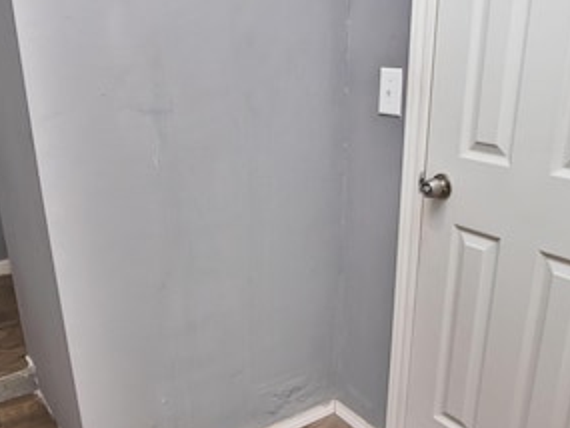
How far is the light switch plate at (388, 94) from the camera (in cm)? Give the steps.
Edges: (392, 67), (389, 116)
Actual size ≈ 13.4 cm
Apparent size = √((392 - 389)² + (116 - 67)²) = 49 px
Focal length ≈ 590 px
Depth = focal length × actual size / apparent size = 590 × 13.4 / 49 = 161.3 cm
